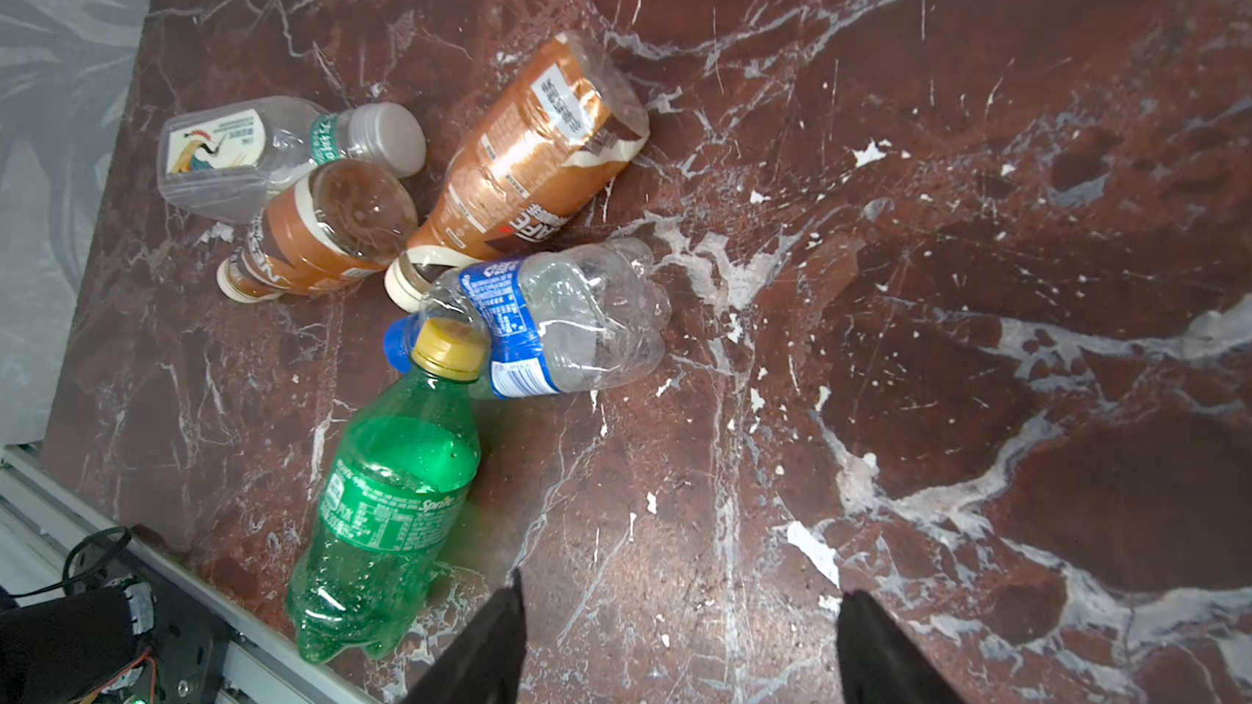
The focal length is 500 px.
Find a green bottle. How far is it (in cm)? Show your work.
Location: (406, 456)
Opposite edges: (336, 654), (456, 321)
Span in the image = sqrt((456 - 336)^2 + (654 - 321)^2) = 354 px
Physical span: about 15.5 cm
Depth = focal length * physical span / span in the image = 500 * 15.5 / 354 = 21.9 cm
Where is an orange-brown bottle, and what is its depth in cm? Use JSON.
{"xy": [333, 229], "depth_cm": 25.5}
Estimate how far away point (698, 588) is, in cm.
21.9
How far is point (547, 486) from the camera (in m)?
0.255
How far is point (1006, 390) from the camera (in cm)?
18.5
